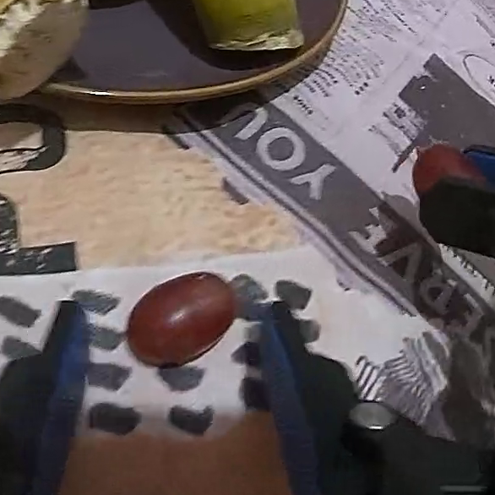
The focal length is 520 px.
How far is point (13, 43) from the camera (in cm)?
12.0
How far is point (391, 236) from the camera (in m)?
0.154
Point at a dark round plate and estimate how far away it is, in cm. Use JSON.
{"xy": [141, 49], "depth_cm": 17.8}
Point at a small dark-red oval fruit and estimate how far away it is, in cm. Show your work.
Location: (178, 319)
Edges: (129, 345), (234, 293)
Size in pixels = √((234 − 129)² + (345 − 293)²) = 117 px
Physical size ≈ 2.8 cm
Distance = focal length × physical size ÷ size in pixels = 520 × 2.8 ÷ 117 = 12.4 cm
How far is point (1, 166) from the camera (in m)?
0.147
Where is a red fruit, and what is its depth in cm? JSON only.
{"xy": [441, 160], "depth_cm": 13.0}
